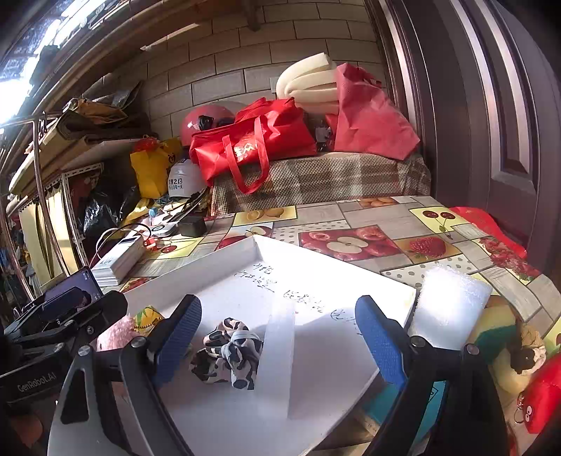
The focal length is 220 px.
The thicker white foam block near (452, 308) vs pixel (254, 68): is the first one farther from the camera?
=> no
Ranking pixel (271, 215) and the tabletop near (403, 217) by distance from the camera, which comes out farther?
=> pixel (271, 215)
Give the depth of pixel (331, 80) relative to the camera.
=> 56.5 cm
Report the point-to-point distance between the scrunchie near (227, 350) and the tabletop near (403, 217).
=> 42.9 cm
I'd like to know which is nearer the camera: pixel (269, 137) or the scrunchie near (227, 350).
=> the scrunchie near (227, 350)
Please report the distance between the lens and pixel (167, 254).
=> 41.6 cm
